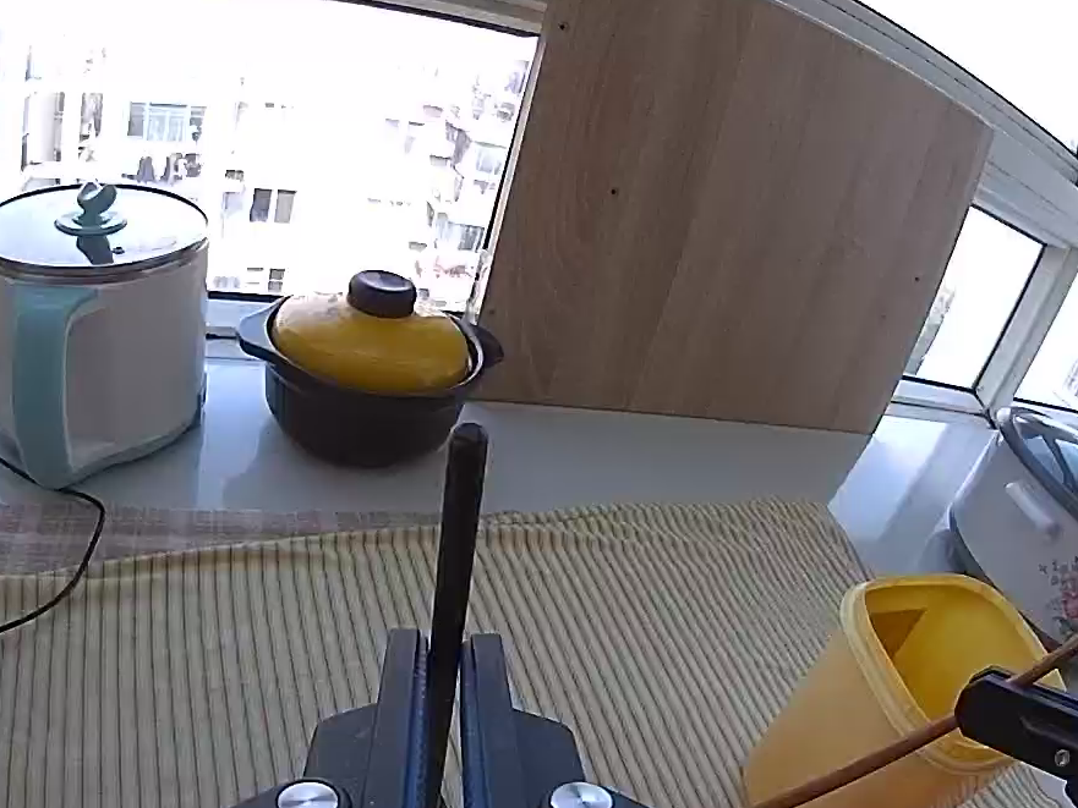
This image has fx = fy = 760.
Of left or right, which half of the picture lacks the yellow-lidded pot at (x=364, y=339)? Answer in JSON.
=> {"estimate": "right"}
Should the operator aim the camera further left or right to push the yellow-lidded pot at (x=364, y=339) out of the frame sooner? Answer in JSON.
=> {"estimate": "right"}
